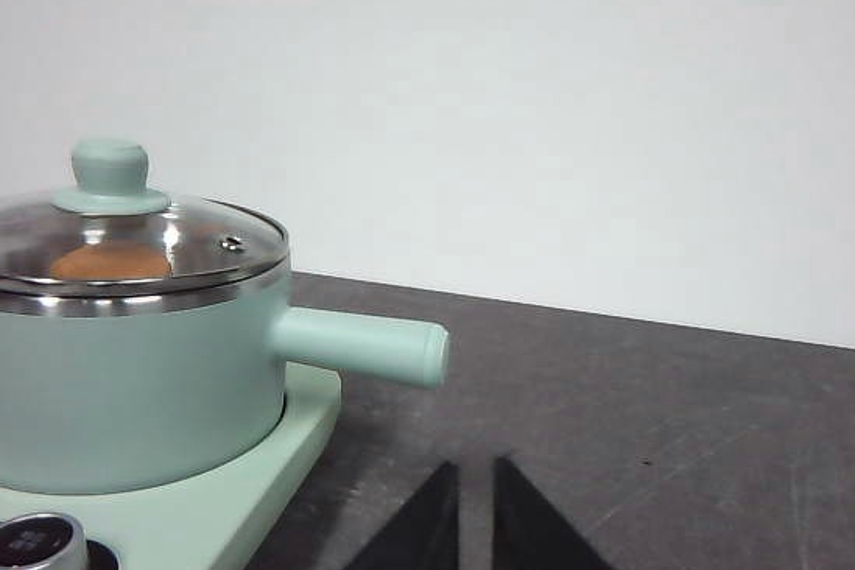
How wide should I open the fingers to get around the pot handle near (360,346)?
27 millimeters.

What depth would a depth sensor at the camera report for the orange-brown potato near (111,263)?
277 millimeters.

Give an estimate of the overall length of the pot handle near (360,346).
83 millimeters.

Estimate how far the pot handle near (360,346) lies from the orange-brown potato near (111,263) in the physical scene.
107 millimeters.

